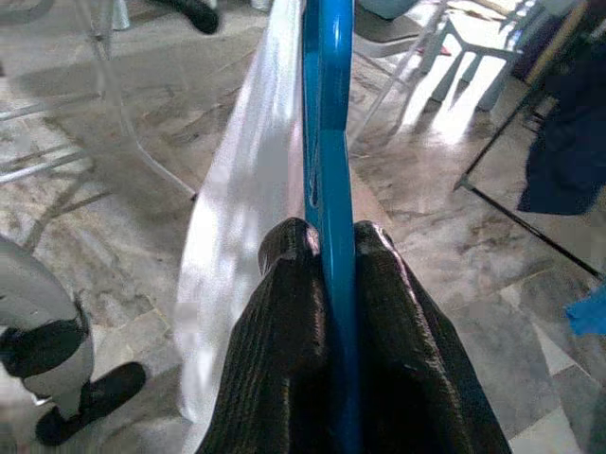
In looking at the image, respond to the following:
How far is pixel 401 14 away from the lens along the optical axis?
113.3cm

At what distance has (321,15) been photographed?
8.4 cm

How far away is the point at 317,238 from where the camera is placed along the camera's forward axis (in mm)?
81

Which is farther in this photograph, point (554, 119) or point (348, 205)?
point (554, 119)

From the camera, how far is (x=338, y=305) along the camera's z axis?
68 millimetres

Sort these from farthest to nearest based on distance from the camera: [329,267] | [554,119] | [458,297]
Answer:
[458,297]
[554,119]
[329,267]

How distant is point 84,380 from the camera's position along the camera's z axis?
0.53m

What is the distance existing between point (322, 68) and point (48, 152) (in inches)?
47.49

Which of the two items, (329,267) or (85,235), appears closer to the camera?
(329,267)

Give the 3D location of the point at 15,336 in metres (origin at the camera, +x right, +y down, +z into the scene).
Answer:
(-0.309, 0.121, 0.410)

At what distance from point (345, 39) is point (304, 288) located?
0.181 feet

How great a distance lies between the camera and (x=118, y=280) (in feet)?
2.85

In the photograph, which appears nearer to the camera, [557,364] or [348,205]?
[348,205]

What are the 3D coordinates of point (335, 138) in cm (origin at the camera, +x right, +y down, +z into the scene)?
(0.7, -1.9, 8.6)

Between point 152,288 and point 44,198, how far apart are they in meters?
0.39

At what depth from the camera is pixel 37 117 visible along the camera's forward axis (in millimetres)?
1127

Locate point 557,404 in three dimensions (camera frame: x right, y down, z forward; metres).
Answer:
(0.595, 0.424, 0.896)

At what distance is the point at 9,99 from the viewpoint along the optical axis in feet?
3.76

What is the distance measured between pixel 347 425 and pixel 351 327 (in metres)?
0.02

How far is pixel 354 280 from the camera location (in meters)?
0.07

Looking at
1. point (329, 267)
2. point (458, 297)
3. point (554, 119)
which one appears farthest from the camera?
point (458, 297)

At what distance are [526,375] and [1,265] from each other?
1055mm

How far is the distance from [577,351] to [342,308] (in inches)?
47.61
